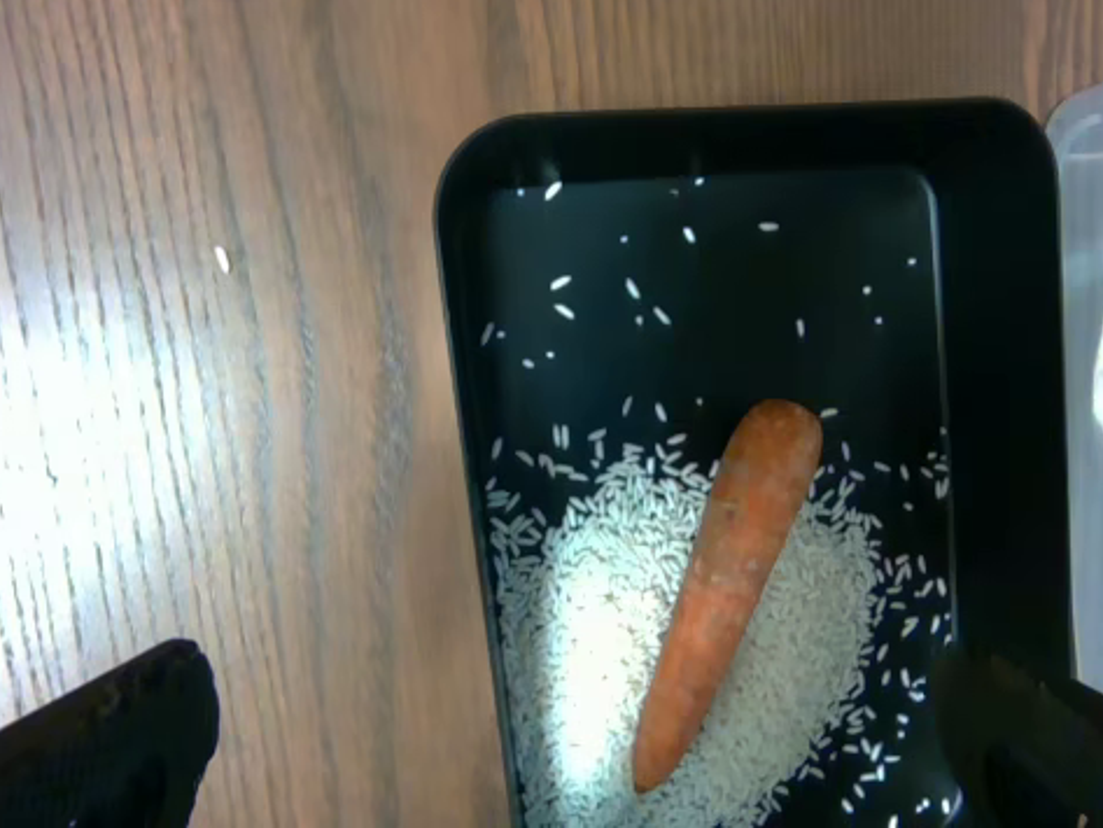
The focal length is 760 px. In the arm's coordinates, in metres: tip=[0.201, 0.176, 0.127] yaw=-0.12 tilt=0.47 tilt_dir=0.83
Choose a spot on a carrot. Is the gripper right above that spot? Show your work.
Carrot: at (773, 455)
Where the gripper would land: (434, 485)
Gap right in the picture ≈ 0.094 m
Gap up in the picture ≈ 0.010 m
Picture right, in the arm's axes = (cos(yaw), sin(yaw)) = (cos(-0.12), sin(-0.12)) = (0.993, -0.120)
Picture up, in the arm's axes = (-sin(yaw), cos(yaw)) = (0.120, 0.993)
Move = gap right · picture right + gap up · picture up = 0.094 · (0.993, -0.120) + 0.010 · (0.120, 0.993) = (0.095, -0.001) m
Goal = tip + move = (0.201, 0.176) + (0.095, -0.001) = (0.296, 0.175) m
Distance to move = √(0.095² + (-0.001)²) = 0.095 m
Lined up (within 0.02 m)? 0.095 ≥ 0.02, so no
